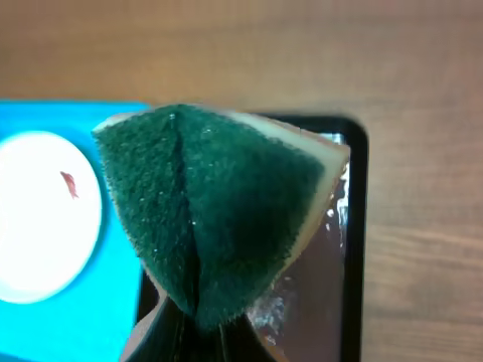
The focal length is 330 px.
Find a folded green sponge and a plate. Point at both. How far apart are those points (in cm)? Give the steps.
Folded green sponge: pixel (213, 210), depth ~ 6.7 cm
Plate: pixel (32, 217), depth ~ 37.9 cm
Gap in the image plane ~ 20.2 cm
Depth gap = 37.9 - 6.7 = 31.2 cm
Distance = sqrt(gap in the image plane**2 + depth gap**2) = sqrt(20.2**2 + 31.2**2) = 37.2 cm
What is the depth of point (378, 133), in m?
0.31
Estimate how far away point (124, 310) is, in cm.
33.5
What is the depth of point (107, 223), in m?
0.36
